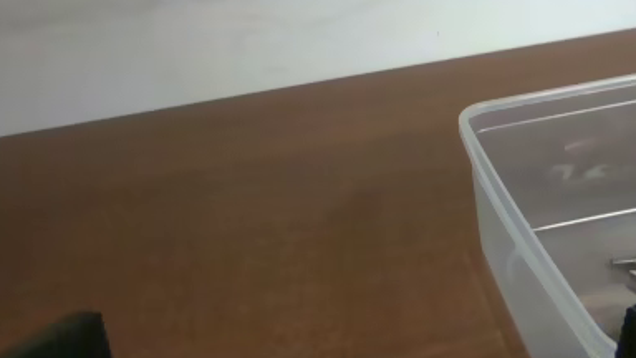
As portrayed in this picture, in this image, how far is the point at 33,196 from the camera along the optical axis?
0.518 meters

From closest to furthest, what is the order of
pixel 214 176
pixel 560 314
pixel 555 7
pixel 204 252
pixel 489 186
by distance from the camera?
pixel 560 314
pixel 489 186
pixel 204 252
pixel 214 176
pixel 555 7

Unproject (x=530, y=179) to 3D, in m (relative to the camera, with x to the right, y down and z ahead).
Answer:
(0.134, 0.001, 0.330)

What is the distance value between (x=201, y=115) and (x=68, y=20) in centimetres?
16.7

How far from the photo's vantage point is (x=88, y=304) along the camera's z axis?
0.383 m

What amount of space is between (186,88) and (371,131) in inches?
9.40

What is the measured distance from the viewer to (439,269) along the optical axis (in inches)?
13.54

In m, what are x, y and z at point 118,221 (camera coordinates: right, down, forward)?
(-0.162, 0.034, 0.459)

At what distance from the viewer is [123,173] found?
20.61 inches

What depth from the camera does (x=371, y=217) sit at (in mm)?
400

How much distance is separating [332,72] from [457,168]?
23.9cm

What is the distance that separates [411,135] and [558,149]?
0.180 m

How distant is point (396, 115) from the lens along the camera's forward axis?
0.521 metres

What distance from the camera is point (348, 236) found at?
0.389 meters

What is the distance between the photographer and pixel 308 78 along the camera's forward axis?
0.621m

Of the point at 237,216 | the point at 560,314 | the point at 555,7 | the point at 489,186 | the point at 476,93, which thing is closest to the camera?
the point at 560,314

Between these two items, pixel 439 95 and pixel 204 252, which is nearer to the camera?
pixel 204 252

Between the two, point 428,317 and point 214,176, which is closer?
point 428,317

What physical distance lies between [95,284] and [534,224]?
307mm

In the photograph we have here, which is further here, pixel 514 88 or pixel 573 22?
pixel 573 22

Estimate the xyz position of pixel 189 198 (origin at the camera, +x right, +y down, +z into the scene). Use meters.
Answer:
(-0.107, 0.015, 0.467)

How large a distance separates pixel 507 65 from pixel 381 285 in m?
0.341

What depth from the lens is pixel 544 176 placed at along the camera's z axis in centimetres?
32.9
